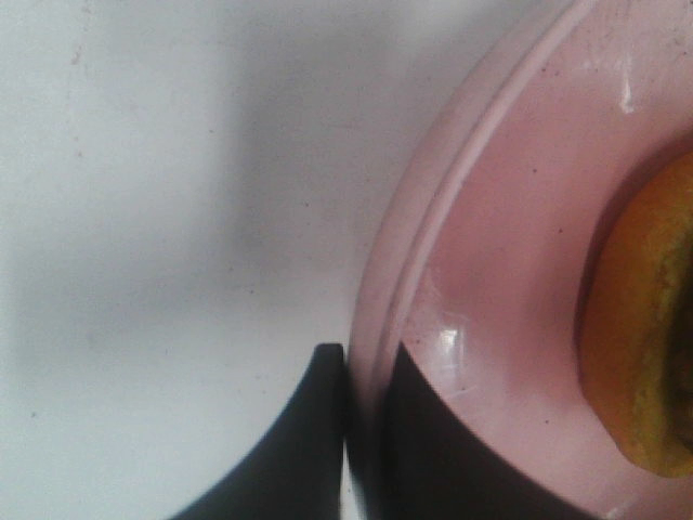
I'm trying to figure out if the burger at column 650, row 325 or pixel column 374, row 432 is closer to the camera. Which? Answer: Pixel column 374, row 432
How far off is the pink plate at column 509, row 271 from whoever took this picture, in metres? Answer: 0.135 metres
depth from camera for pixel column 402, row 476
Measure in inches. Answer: 2.7 inches
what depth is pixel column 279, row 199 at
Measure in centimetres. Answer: 15.6 centimetres
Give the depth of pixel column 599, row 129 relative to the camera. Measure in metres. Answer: 0.132 metres
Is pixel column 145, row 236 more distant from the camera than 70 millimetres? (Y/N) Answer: Y
